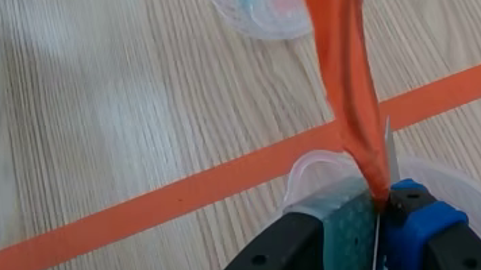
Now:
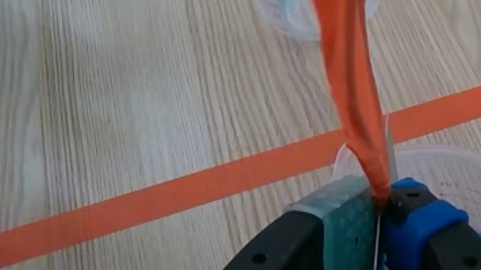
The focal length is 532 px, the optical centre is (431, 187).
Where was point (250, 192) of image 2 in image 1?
[223, 202]
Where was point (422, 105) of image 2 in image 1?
[391, 100]
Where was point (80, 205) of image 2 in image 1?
[55, 226]
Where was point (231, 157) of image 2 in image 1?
[202, 166]
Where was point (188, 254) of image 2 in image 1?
[165, 268]
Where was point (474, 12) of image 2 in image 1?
out of view
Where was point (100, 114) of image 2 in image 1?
[68, 130]
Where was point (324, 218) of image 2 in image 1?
on the gripper
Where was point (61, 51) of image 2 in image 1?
[24, 68]
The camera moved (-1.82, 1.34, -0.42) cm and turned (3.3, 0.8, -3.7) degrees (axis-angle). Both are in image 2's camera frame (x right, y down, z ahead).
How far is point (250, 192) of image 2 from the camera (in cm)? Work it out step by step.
Same point in image 1: (223, 202)
Lens distortion: small
With the camera's turn undone = (223, 202) rotated by (-3.3, -0.8, 3.7) degrees = (212, 219)
Shift in x = 212 - 250 = -38 px
Pixels from centre = 212 - 431 = -219 px
Depth = (focal length * move right - pixels from centre * move ahead) / shift = (532 * (-1.82) - (-219) * (-0.42)) / (-38) = (-968.24 - 91.98) / (-38) = -1060.22 / (-38) = 27.9 cm
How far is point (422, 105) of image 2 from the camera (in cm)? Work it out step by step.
Same point in image 1: (391, 100)
Lens distortion: small
With the camera's turn undone = (391, 100) rotated by (-3.3, -0.8, 3.7) degrees = (389, 128)
Shift in x = 389 - 422 = -33 px
Pixels from centre = 389 - 431 = -42 px
Depth = (focal length * move right - pixels from centre * move ahead) / shift = (532 * (-1.82) - (-42) * (-0.42)) / (-33) = (-968.24 - 17.64) / (-33) = -985.88 / (-33) = 29.9 cm
